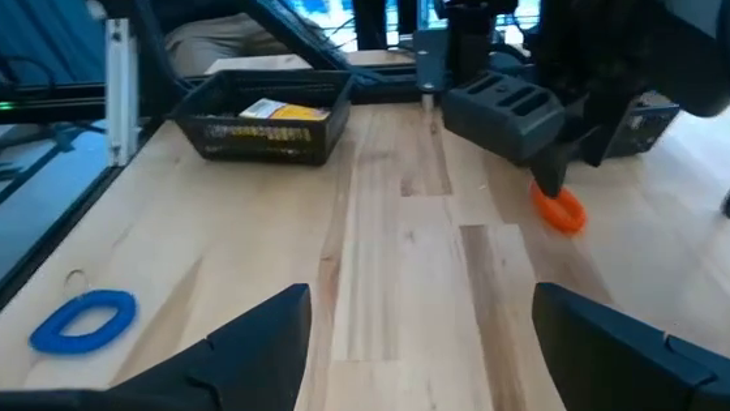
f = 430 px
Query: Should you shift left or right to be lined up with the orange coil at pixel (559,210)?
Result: right
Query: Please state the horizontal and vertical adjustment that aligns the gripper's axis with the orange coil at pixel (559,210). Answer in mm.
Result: 118 millimeters right, 48 millimeters down
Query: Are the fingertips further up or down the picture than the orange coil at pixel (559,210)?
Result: down
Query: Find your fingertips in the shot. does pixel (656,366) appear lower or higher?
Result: lower
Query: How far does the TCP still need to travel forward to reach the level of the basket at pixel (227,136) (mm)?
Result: approx. 293 millimeters
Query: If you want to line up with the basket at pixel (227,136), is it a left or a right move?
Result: left
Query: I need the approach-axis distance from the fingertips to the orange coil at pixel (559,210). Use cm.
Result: approx. 21.1 centimeters
